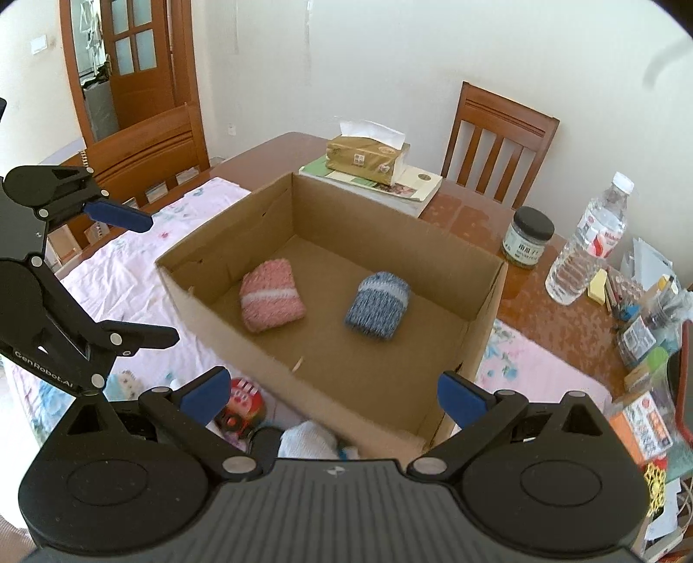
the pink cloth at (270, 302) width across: 0.064m
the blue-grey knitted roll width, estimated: 0.055m
